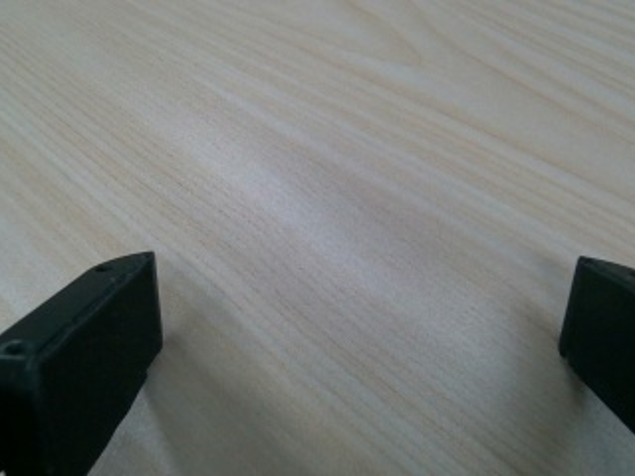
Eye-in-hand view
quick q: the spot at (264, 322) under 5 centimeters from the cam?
Nope
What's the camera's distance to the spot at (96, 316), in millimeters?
About 64 millimeters
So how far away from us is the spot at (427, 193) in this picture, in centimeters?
About 12.0 centimeters
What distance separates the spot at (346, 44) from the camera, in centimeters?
About 14.6 centimeters
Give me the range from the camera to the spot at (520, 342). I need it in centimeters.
About 10.2 centimeters
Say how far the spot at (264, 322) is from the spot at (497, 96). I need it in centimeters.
About 10.0 centimeters
